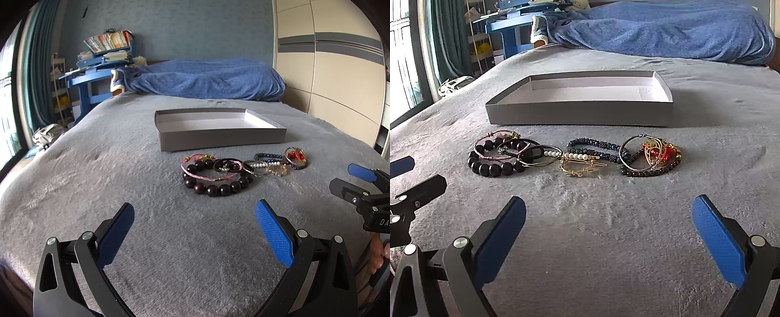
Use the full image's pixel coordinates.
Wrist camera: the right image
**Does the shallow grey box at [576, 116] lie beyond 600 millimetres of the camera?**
no

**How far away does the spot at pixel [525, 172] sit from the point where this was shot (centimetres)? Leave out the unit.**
21.9

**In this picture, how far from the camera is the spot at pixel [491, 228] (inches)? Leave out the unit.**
3.3

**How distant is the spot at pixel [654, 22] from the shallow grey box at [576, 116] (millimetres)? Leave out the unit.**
975

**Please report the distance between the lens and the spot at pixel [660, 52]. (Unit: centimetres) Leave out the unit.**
88.3

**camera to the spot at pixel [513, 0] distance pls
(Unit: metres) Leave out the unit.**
1.489

